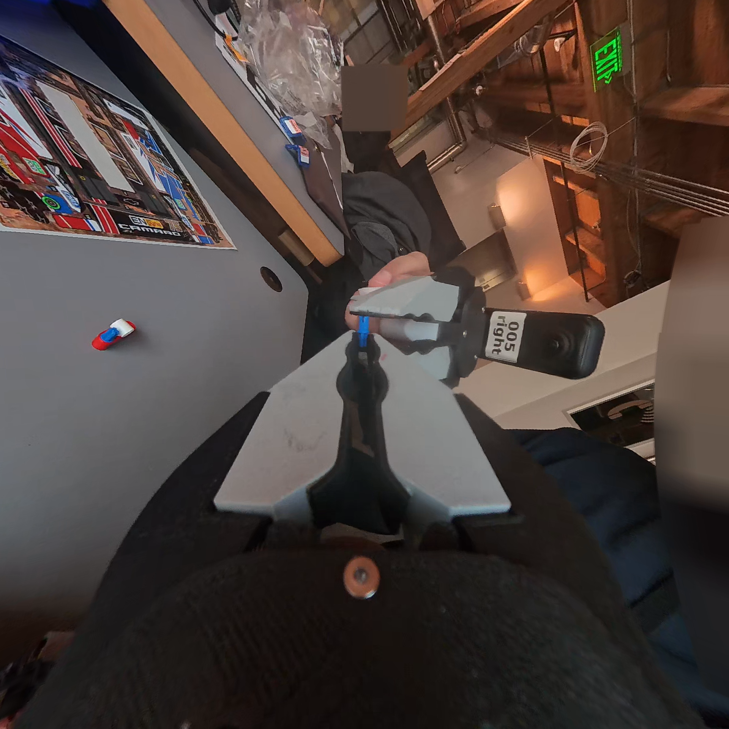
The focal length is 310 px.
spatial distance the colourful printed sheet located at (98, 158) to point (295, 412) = 11.4in
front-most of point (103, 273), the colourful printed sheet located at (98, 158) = point (103, 273)
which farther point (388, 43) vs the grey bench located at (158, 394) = point (388, 43)
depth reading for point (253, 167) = 14.1in
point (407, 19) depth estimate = 196.5in
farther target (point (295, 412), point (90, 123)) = point (90, 123)
